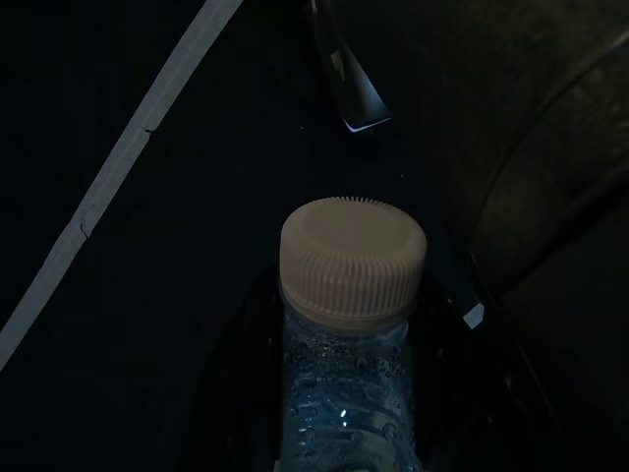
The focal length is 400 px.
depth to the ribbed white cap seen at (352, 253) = 2.8 inches
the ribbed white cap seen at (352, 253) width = 1.0 inches
